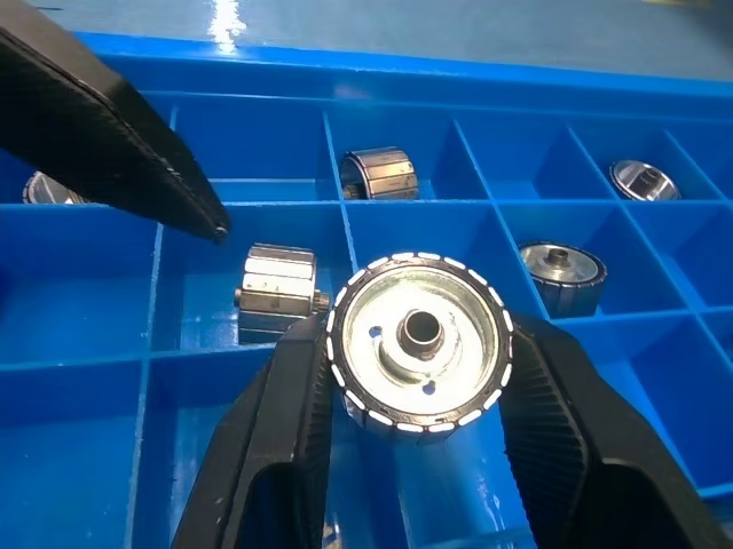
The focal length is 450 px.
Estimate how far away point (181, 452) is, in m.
0.125
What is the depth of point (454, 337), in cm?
8.7
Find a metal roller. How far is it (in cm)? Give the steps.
Location: (418, 328)
Edges: (419, 254), (419, 442)
Size in the image = 442 - 254 = 188 px
Real size ≈ 3.7 cm
Distance = focal length * real size / size in the image = 450 * 3.7 / 188 = 8.9 cm
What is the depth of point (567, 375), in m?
0.072
